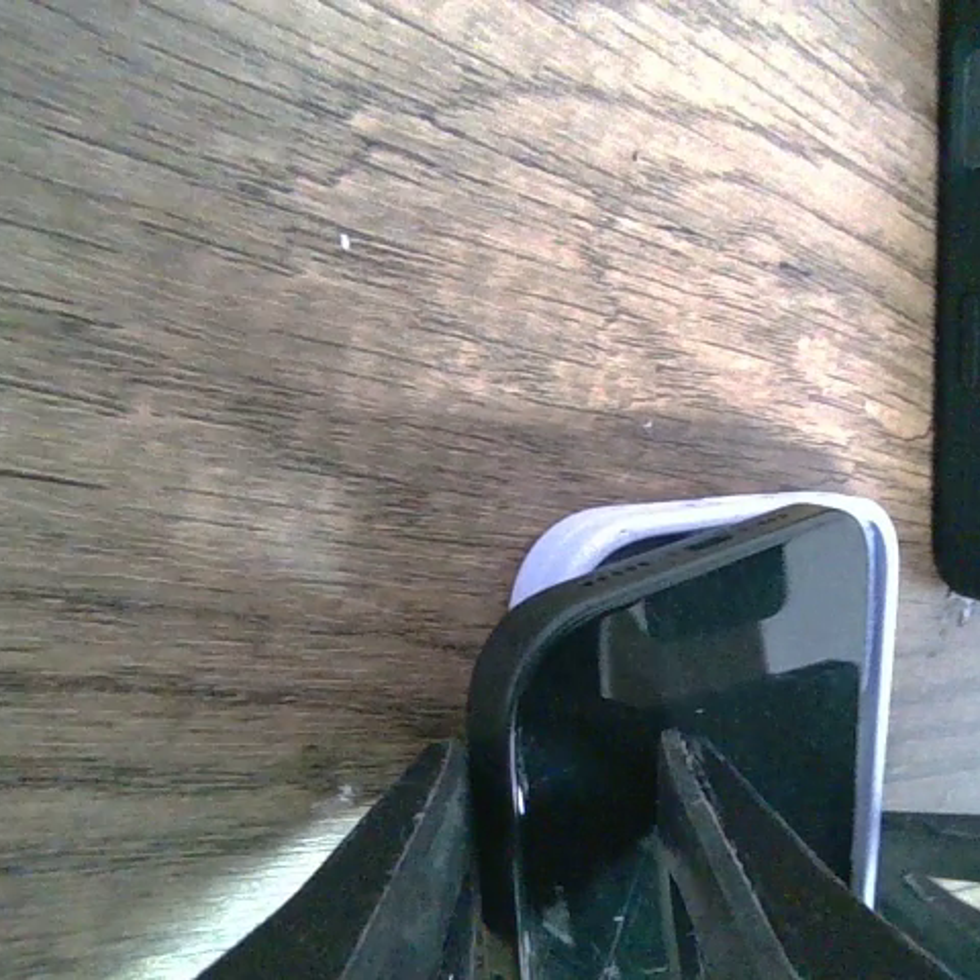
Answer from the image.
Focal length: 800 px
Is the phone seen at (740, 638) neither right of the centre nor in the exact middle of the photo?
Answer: no
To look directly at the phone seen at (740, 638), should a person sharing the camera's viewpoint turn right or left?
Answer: right
